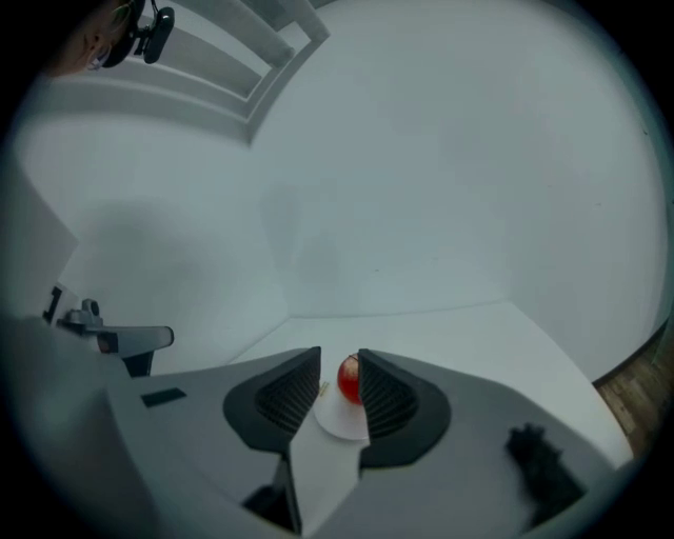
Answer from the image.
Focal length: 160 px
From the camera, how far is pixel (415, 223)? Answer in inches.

15.6 inches.

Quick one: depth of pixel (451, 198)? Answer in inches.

13.5 inches.

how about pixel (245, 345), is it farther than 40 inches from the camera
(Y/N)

N.

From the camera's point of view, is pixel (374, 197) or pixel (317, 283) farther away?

Pixel (317, 283).

